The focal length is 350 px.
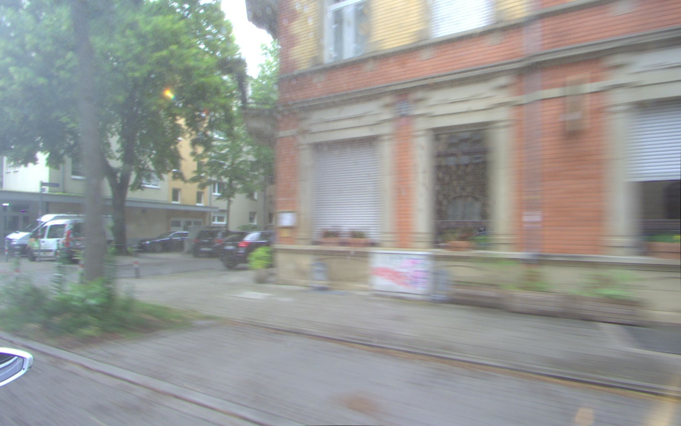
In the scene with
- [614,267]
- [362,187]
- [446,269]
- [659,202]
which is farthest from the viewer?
[659,202]

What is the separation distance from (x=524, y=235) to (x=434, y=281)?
1859 millimetres

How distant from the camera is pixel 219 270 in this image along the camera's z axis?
1348 centimetres

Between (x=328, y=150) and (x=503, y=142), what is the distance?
389cm

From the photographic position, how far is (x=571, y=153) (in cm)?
595

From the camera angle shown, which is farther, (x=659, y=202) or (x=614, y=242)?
(x=659, y=202)

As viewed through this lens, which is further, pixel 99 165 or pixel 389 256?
pixel 389 256

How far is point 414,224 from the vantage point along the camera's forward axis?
7.23 metres

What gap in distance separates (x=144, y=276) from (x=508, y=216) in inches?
430

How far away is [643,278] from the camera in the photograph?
17.9 feet

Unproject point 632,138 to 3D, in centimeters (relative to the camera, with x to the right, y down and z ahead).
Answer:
(467, -124, 557)

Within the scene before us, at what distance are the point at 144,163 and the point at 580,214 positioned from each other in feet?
80.6

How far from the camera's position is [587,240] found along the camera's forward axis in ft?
19.1

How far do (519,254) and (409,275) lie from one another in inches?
79.7

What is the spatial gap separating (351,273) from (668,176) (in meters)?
5.79

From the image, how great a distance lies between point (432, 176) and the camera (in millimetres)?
7314

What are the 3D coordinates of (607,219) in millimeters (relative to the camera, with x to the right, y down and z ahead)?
(4385, 5, 5728)

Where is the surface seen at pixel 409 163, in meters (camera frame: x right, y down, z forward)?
(1.45, -1.13, 7.35)

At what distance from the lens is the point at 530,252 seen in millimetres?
6193

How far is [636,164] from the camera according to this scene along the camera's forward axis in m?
5.72

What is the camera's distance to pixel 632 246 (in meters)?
5.49

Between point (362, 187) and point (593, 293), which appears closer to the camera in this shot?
point (593, 293)

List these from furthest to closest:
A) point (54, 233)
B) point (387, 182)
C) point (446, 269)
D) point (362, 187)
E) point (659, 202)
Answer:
point (54, 233), point (659, 202), point (362, 187), point (387, 182), point (446, 269)
